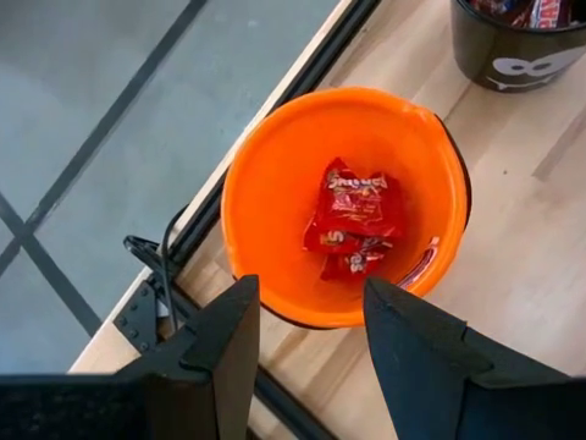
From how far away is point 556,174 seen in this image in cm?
35.9

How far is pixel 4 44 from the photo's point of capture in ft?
6.234

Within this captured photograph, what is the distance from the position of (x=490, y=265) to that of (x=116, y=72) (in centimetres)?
172.6

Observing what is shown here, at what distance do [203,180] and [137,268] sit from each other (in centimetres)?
40.4

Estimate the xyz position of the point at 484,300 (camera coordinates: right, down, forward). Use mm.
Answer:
(169, 71, 355)

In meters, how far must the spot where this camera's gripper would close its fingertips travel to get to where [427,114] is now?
0.187

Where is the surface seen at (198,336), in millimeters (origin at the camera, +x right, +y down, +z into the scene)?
(-17, 21, 69)

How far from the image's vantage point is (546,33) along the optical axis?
0.904 ft

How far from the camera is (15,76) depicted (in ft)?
6.022

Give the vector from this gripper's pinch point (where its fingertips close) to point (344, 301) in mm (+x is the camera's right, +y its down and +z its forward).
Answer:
(34, 42, 196)

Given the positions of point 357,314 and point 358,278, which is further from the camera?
point 358,278

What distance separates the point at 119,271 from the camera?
4.739 feet

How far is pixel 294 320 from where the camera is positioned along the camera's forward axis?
0.871 feet

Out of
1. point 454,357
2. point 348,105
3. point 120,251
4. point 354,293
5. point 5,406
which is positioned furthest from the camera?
point 120,251

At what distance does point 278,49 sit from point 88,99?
34.23 inches

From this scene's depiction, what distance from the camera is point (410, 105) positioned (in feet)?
0.864

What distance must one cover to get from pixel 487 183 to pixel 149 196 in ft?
4.323

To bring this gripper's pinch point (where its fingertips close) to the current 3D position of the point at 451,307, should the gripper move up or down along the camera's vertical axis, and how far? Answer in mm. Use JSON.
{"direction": "down", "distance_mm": 59}

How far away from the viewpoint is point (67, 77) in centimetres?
173.3

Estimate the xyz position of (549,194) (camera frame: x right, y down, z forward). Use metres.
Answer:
(0.227, -0.022, 0.357)

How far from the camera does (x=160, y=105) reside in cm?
154.8

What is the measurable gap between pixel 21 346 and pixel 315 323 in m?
1.726

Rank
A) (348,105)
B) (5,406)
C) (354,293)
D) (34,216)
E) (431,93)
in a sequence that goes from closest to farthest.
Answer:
(5,406) → (348,105) → (354,293) → (431,93) → (34,216)

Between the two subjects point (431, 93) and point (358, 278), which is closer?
point (358, 278)

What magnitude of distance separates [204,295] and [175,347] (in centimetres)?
37.6

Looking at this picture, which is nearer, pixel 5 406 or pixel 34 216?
pixel 5 406

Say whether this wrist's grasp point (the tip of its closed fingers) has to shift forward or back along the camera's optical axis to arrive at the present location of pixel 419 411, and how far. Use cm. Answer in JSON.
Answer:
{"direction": "back", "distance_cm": 3.5}
